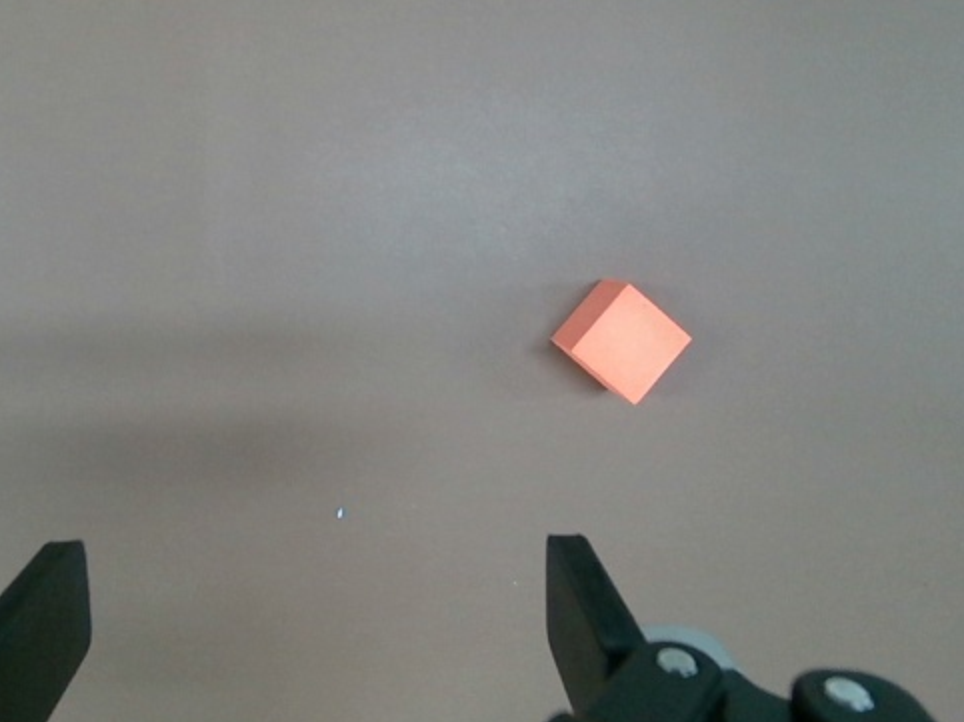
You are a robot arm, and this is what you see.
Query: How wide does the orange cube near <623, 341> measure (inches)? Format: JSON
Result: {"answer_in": 3.0}
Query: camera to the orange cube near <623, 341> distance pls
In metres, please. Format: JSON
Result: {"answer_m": 0.527}
